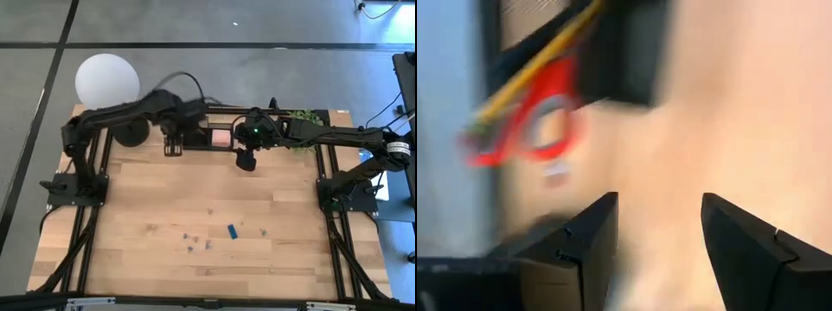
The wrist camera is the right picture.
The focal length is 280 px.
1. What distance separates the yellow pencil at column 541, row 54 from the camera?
19.2 cm.
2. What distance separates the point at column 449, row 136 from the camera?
40.1 cm.
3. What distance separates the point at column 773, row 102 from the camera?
24.6 cm.
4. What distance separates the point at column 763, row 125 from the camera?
25.5 cm.
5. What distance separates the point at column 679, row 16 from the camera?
24.9 cm.
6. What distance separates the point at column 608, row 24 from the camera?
26.1 cm.
